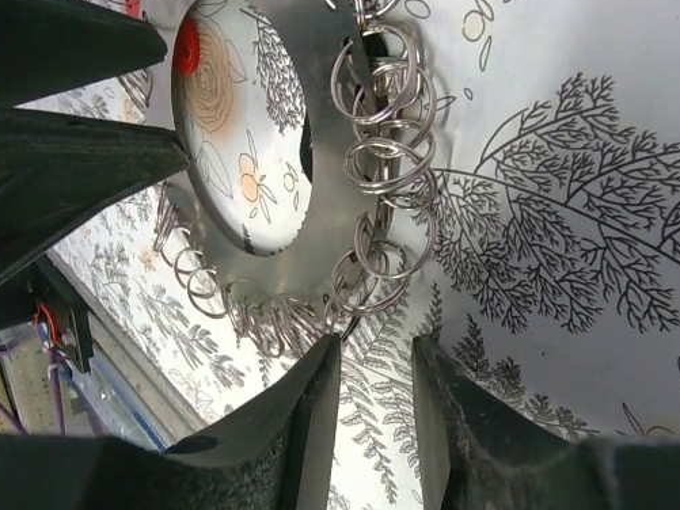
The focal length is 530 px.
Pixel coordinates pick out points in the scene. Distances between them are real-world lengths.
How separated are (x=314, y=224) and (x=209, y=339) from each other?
117 mm

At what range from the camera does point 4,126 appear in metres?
0.13

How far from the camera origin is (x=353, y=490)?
0.20 m

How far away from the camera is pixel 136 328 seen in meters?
0.33

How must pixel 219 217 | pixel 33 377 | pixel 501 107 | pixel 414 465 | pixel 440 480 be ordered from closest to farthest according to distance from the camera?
pixel 440 480 → pixel 501 107 → pixel 414 465 → pixel 219 217 → pixel 33 377

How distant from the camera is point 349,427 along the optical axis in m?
0.19

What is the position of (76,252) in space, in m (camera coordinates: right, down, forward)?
(-0.183, -0.001, 0.384)

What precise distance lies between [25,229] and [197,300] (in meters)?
0.10

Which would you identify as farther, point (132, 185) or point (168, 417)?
point (168, 417)

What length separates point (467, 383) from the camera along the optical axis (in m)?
0.10

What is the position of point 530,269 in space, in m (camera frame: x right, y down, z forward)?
(0.043, 0.003, 0.118)

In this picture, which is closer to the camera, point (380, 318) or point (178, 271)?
point (380, 318)

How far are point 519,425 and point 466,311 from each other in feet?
0.18

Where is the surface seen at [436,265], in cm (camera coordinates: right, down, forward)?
(2.6, 0.3, 13.9)

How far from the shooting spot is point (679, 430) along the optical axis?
3.98 inches

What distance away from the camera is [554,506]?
4.0cm

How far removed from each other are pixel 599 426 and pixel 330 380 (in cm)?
6.2

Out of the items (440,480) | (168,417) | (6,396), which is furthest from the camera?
(6,396)

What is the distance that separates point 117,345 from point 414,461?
0.27 meters

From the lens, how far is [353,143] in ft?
0.46

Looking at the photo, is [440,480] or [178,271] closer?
[440,480]

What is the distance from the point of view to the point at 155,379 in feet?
1.09
